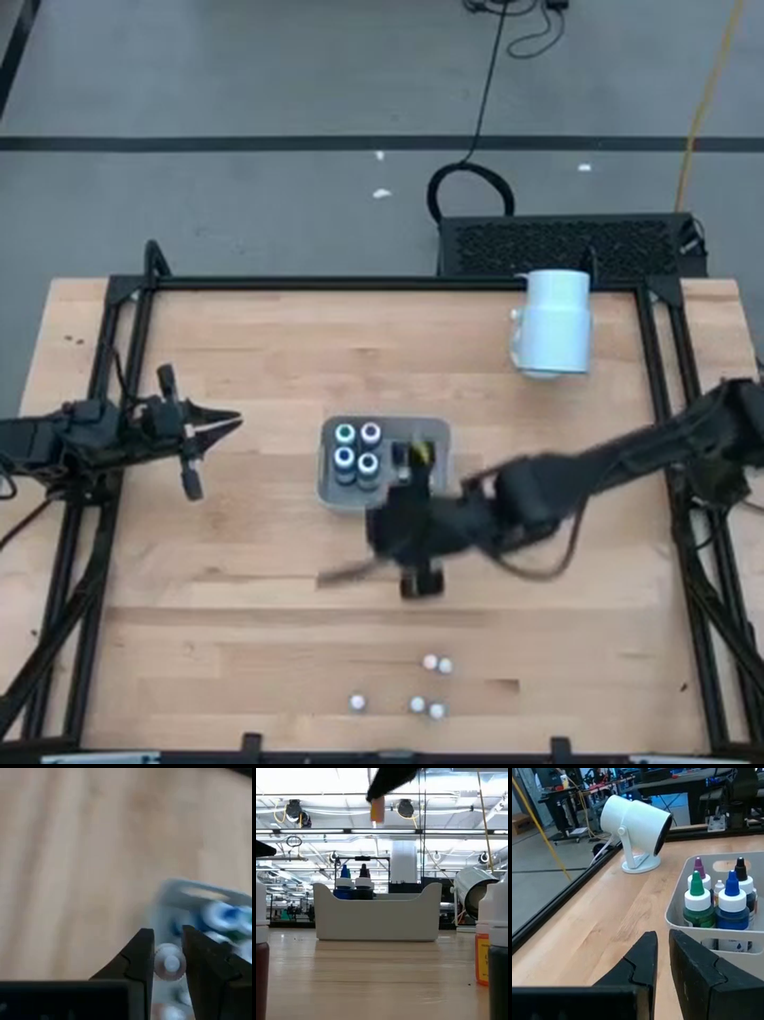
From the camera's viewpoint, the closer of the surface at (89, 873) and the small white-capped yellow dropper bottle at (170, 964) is the small white-capped yellow dropper bottle at (170, 964).
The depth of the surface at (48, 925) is 0.271 metres.
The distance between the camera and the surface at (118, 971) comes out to 0.063 metres.
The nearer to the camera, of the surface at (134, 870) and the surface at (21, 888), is the surface at (21, 888).
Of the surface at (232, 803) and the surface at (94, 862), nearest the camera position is the surface at (94, 862).
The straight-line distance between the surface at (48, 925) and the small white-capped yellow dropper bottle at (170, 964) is 0.212 metres.
